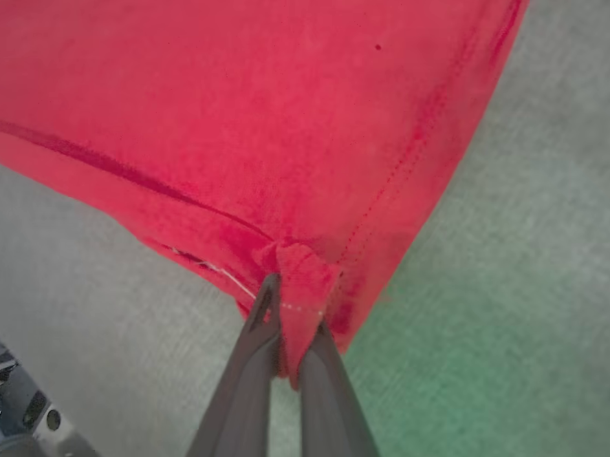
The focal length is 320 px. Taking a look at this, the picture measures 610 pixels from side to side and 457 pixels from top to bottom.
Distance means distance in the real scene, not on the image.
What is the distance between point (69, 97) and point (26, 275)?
0.09 metres

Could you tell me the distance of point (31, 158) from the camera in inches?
5.22

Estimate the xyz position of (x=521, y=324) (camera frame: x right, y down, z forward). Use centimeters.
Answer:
(6.8, 3.0, 10.3)

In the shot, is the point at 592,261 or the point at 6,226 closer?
the point at 592,261

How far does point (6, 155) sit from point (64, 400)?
0.12m

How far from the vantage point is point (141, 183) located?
12.3 cm

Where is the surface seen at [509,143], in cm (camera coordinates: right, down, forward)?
(6.6, -2.8, 10.7)

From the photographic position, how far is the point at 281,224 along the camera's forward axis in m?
0.11

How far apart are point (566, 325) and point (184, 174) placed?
13.8cm

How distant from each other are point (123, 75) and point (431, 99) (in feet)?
0.40

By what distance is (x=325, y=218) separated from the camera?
10.9cm

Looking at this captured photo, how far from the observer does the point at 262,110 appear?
4.62 inches

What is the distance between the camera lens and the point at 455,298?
106 millimetres

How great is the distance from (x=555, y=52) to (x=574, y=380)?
0.10m

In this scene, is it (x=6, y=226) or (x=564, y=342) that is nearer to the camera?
(x=564, y=342)

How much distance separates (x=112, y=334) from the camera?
129mm

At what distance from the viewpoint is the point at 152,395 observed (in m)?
0.12

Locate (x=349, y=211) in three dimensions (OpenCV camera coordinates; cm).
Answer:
(1.5, -0.6, 10.8)

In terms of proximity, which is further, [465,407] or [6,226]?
[6,226]

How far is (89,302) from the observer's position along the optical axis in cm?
13.2

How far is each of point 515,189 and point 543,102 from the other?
0.03 meters
